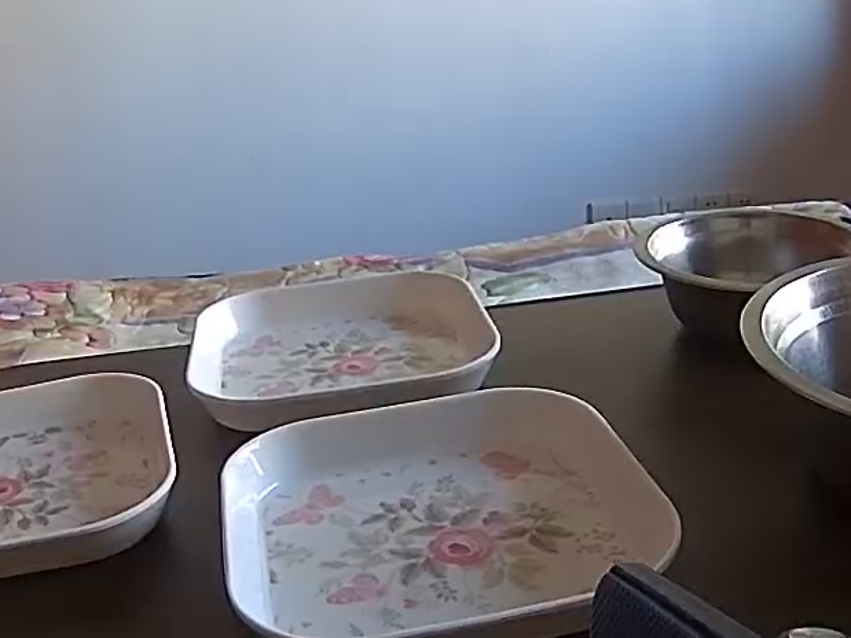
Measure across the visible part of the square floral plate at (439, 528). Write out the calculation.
Physical span ≈ 14.6 cm
Edges: (226, 566), (660, 489)
Span in the image = √((660 − 226)² + (566 − 489)²) = 441 px
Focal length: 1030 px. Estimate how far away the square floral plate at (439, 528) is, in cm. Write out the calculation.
Depth = focal length × physical span ÷ span in the image = 1030 × 14.6 ÷ 441 = 34.1 cm
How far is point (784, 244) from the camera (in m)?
0.478
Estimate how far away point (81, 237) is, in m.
2.269
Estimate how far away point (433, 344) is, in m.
0.510
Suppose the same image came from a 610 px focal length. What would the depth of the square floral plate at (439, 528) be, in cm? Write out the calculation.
Depth = focal length × physical span ÷ span in the image = 610 × 14.6 ÷ 441 = 20.2 cm
